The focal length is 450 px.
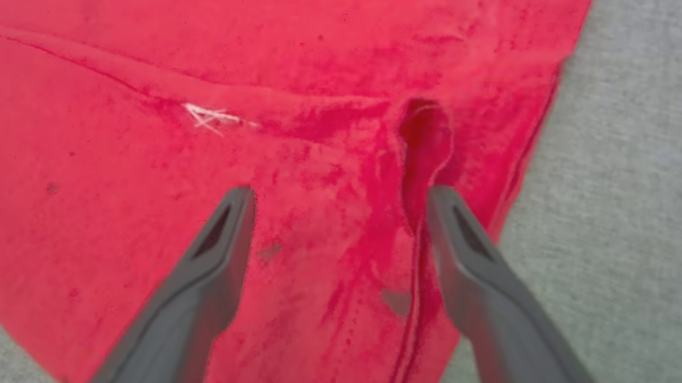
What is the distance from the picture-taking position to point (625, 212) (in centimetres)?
12.1

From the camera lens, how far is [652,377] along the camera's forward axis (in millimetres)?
108

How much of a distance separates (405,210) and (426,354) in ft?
0.124

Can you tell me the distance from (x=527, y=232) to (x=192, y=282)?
89mm

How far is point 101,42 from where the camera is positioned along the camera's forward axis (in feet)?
0.545

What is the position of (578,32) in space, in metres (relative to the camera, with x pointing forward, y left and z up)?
(0.138, -0.075, 0.051)

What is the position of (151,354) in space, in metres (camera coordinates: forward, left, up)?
(0.067, 0.028, -0.024)

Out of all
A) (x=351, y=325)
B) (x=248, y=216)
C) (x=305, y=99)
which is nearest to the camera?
(x=248, y=216)

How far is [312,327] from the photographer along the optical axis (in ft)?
0.394

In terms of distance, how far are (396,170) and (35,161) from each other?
0.402 feet

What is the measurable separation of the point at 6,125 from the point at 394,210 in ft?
0.463

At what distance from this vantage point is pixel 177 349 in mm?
68

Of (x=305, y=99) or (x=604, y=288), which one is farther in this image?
(x=305, y=99)

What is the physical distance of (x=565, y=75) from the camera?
13.8 centimetres

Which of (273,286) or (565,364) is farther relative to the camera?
(273,286)

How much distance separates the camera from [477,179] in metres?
0.127

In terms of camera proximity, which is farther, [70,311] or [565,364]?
[70,311]

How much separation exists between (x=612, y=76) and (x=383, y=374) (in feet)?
0.367

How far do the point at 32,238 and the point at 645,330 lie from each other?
0.178 metres

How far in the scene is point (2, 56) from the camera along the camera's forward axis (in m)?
0.165

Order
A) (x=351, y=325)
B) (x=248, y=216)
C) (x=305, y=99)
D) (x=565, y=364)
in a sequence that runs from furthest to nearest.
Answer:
(x=305, y=99), (x=351, y=325), (x=248, y=216), (x=565, y=364)

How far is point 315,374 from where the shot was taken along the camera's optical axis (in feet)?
0.382

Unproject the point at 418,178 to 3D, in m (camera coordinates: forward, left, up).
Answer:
(0.128, -0.022, 0.004)
